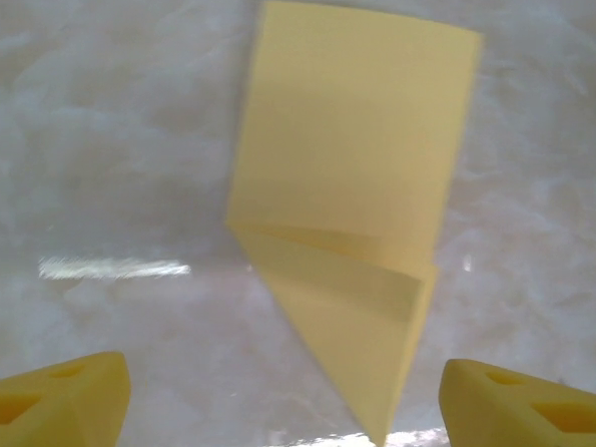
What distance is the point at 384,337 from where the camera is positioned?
19.2 cm

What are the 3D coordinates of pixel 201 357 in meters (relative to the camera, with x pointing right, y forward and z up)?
(-0.044, 0.176, -0.061)

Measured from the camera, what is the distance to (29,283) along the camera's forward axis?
6.41 inches

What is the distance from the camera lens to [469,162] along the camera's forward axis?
0.685ft

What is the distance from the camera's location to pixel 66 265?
0.545 ft

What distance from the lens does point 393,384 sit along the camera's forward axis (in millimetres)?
193

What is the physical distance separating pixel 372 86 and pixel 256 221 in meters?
0.09

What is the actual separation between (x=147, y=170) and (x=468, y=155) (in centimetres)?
16.0

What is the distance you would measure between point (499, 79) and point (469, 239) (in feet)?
0.29

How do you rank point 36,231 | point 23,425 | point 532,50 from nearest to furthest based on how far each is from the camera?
point 23,425 < point 36,231 < point 532,50

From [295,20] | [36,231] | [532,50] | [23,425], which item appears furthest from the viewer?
[532,50]

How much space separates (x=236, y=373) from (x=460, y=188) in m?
0.14

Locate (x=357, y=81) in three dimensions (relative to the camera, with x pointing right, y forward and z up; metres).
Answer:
(0.029, 0.198, 0.071)

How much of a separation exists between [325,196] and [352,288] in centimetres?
4.6

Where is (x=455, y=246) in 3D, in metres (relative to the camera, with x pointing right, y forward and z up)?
(0.080, 0.204, -0.012)

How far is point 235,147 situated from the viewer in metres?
0.18

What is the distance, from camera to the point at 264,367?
18.1 centimetres

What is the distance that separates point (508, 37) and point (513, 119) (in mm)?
45

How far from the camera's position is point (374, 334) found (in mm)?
191

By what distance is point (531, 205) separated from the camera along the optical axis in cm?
21.5

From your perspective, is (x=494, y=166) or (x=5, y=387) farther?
(x=494, y=166)

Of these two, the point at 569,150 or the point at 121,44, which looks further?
the point at 569,150

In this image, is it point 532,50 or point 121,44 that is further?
point 532,50
